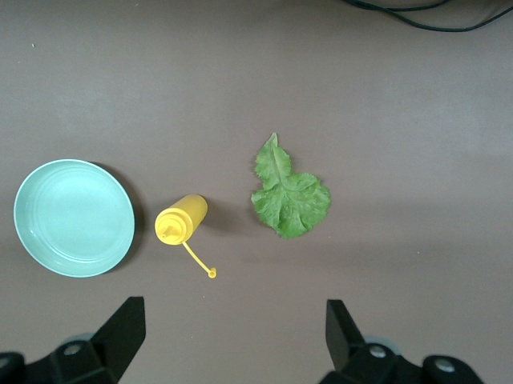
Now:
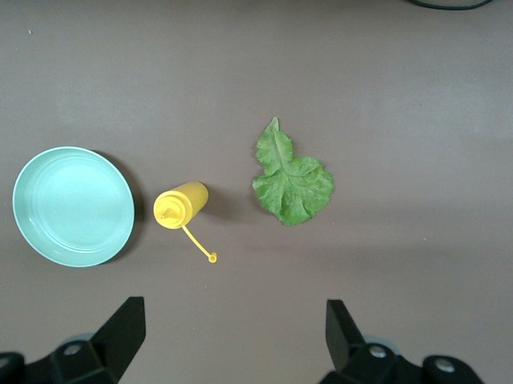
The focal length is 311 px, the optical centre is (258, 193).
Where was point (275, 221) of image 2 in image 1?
[273, 234]
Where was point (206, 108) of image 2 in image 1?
[206, 123]
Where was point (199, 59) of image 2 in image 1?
[200, 75]
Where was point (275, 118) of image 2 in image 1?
[274, 133]
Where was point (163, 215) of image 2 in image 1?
[165, 233]
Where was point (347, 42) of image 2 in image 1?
[345, 60]
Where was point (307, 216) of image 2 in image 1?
[304, 229]
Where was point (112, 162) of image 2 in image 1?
[113, 174]
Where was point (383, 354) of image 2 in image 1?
on the gripper
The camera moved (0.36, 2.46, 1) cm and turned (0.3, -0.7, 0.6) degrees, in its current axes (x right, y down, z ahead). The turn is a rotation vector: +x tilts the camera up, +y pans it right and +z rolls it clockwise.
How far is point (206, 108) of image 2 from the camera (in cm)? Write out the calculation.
Same point in image 1: (206, 123)
Lens distortion: small
With the camera's turn undone = (206, 123) rotated by (-0.3, 0.7, -0.6) degrees = (209, 125)
Disparity in y = 125 - 108 = 17 px
Pixels from centre = 125 - 193 = -68 px
Depth = (focal length × move down - pixels from centre × move ahead) / disparity = (311 × 2.46 - (-68) × 1) / 17 = (765.06 - (-68)) / 17 = 833.06 / 17 = 49.0 cm
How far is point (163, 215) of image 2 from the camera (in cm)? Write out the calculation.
Same point in image 1: (165, 233)
Lens distortion: small
With the camera's turn undone = (165, 233) rotated by (-0.3, 0.7, -0.6) degrees = (169, 235)
Disparity in y = 235 - 215 = 20 px
Pixels from centre = 235 - 193 = 42 px
Depth = (focal length × move down - pixels from centre × move ahead) / disparity = (311 × 2.46 - 42 × 1) / 20 = (765.06 - 42) / 20 = 723.06 / 20 = 36.2 cm
